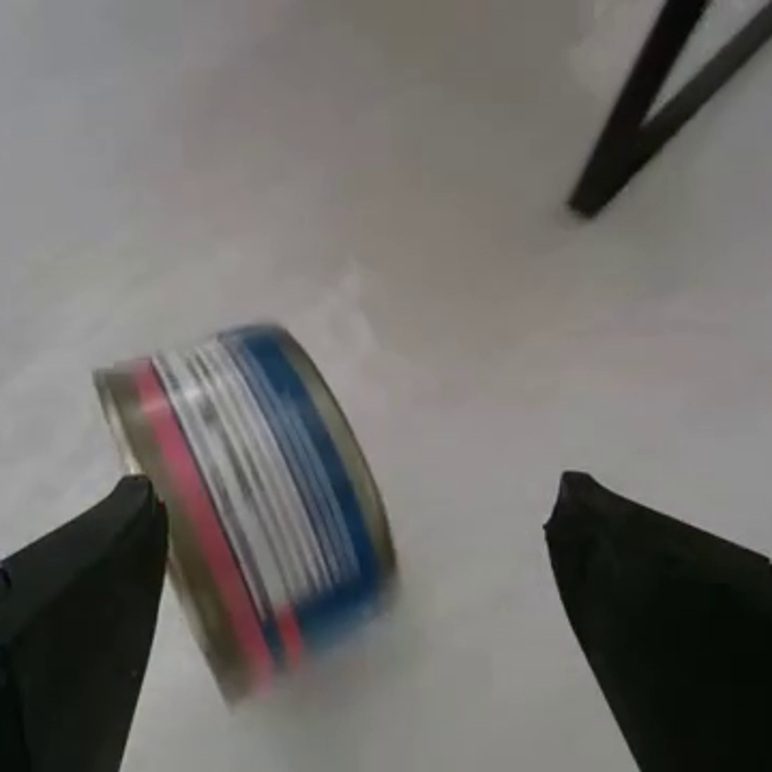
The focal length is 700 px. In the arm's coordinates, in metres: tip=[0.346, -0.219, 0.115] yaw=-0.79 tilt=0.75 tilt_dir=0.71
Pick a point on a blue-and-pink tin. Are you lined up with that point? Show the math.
Blue-and-pink tin: pixel (254, 505)
Spot straight below the gripper: (335, 546)
Offset right in the image ≈ -0.016 m
Offset up in the image ≈ 0.008 m
Image right, in the arm's axes = (cos(yaw), sin(yaw)) = (cos(-0.79), sin(-0.79)) = (0.704, -0.710)
Image up, in the arm's axes = (-sin(yaw), cos(yaw)) = (0.710, 0.704)
Move = offset right × image right + offset up × image up = -0.016 × (0.704, -0.710) + 0.008 × (0.710, 0.704) = (-0.006, 0.017) m
Goal = tip + move = (0.346, -0.219) + (-0.006, 0.017) = (0.340, -0.202) m
Distance to move = √((-0.006)² + 0.017²) = 0.018 m
Lined up (within 0.02 m)? 0.018 < 0.02, so yes
